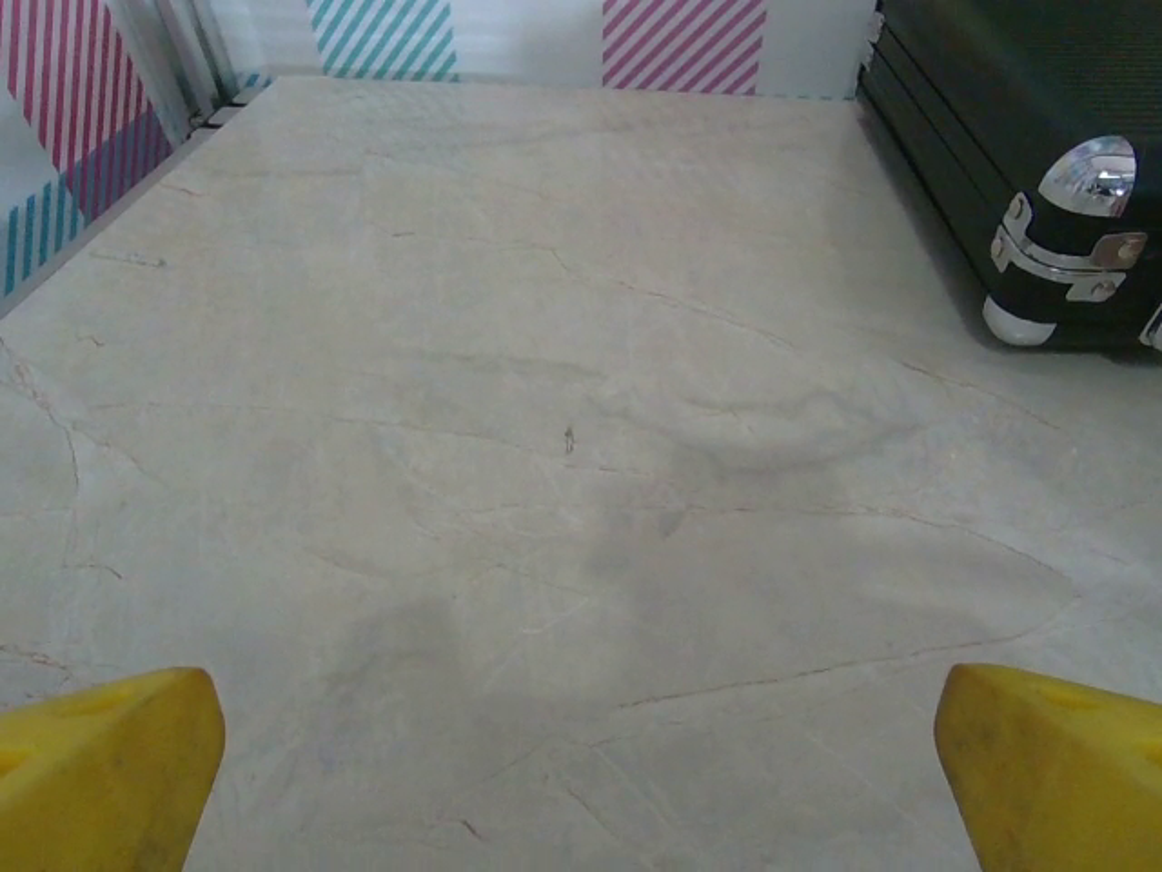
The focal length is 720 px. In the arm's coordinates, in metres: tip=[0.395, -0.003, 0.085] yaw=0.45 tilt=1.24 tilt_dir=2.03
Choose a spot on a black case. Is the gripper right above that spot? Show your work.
Black case: at (990, 89)
Going straight down, the gripper lands at: (576, 854)
Gap right in the image ≈ 0.138 m
Gap up in the image ≈ 0.205 m
Image right, in the arm's axes = (cos(yaw), sin(yaw)) = (cos(0.45), sin(0.45)) = (0.900, 0.435)
Image up, in the arm's axes = (-sin(yaw), cos(yaw)) = (-0.435, 0.900)
Move = gap right · image right + gap up · image up = 0.138 · (0.900, 0.435) + 0.205 · (-0.435, 0.900) = (0.035, 0.245) m
New position = tip + move = (0.395, -0.003) + (0.035, 0.245) = (0.430, 0.242) m
Length of the move = √(0.035² + 0.245²) = 0.247 m
Lined up (within 0.02 m)? 0.247 ≥ 0.02, so no
